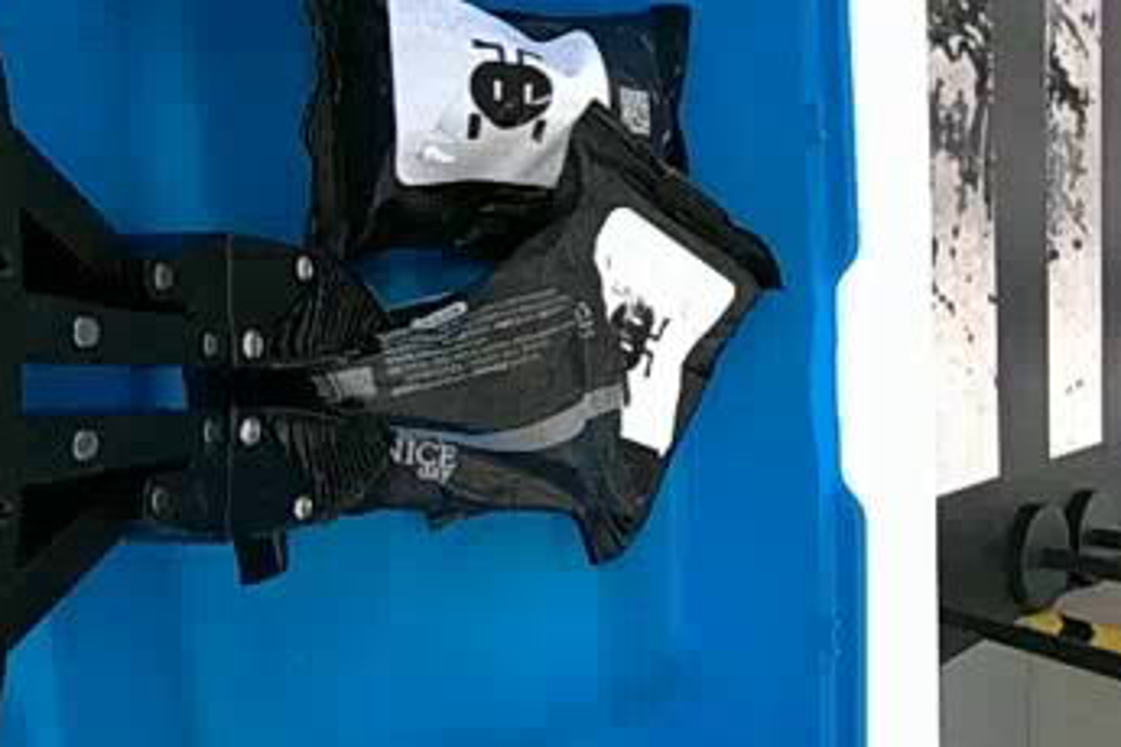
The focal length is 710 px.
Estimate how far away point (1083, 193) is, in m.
2.292
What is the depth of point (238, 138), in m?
0.201
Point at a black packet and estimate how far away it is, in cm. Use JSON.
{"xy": [456, 89], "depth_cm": 19.0}
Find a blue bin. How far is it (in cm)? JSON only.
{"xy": [450, 654], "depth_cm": 24.4}
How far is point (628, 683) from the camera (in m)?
0.284
